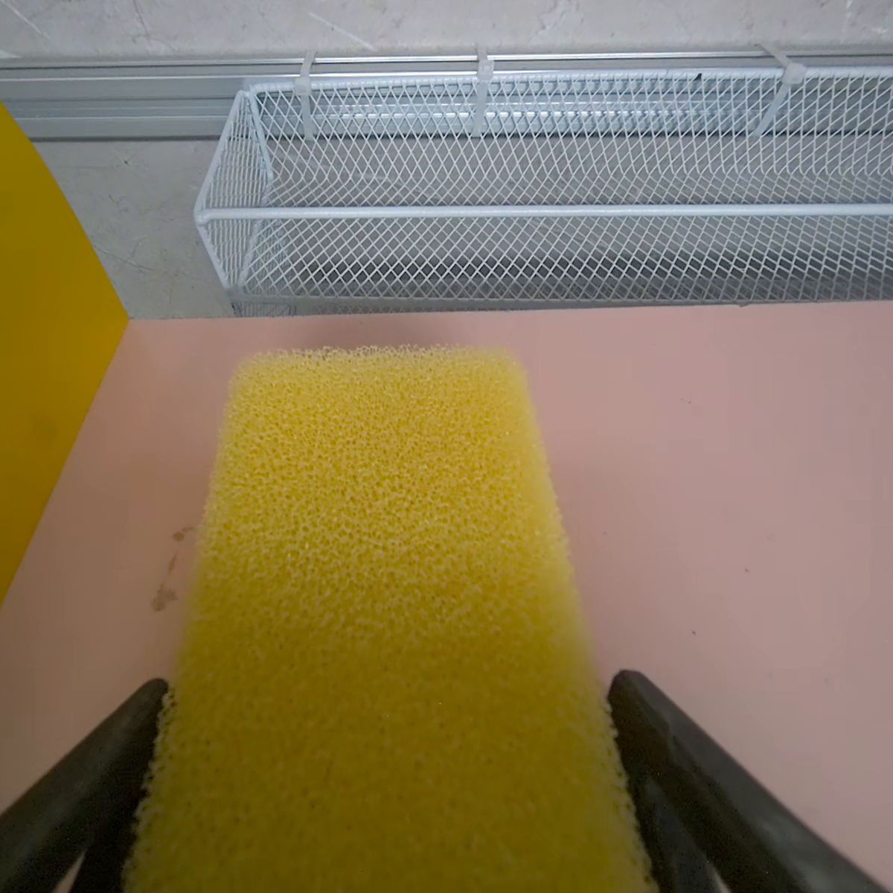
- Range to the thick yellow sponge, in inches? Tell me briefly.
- I'd estimate 2.9 inches.
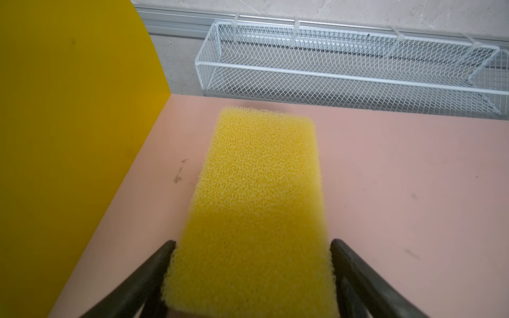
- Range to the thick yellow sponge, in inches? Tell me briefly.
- I'd estimate 3.9 inches.
